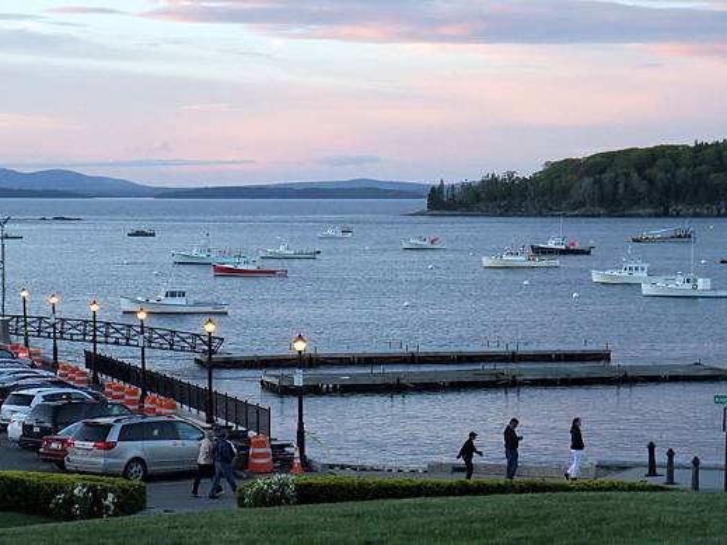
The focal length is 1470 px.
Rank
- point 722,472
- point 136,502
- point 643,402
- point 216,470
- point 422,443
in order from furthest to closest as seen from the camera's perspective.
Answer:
point 643,402, point 422,443, point 722,472, point 216,470, point 136,502

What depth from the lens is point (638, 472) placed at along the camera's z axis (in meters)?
33.5

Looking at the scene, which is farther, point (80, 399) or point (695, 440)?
point (695, 440)

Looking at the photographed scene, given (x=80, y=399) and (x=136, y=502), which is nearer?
(x=136, y=502)

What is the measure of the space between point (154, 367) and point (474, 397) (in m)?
20.5

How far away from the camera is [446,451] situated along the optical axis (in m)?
50.0

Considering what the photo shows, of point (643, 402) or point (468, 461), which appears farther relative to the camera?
point (643, 402)

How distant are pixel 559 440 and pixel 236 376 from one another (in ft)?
84.5

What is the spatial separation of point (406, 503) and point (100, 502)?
5.02 meters

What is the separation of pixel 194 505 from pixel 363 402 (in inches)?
1543

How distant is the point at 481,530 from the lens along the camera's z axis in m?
17.1

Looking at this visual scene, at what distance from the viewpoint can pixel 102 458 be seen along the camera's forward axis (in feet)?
93.6

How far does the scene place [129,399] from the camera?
43231 millimetres

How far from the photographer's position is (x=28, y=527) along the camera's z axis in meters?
19.6

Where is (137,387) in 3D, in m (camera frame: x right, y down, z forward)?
(-8.04, 4.09, 52.55)

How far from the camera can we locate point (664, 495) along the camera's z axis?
2091 cm

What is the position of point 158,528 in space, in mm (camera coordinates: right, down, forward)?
(-2508, 3144, 18078)

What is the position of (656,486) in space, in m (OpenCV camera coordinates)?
(4.98, 3.65, 25.03)

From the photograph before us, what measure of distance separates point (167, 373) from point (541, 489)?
53.8 metres

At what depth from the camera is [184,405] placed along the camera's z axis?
49.2 m

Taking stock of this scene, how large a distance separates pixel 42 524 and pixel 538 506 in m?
7.04

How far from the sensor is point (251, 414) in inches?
1665

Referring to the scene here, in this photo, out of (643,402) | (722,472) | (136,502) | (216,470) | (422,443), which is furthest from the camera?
(643,402)
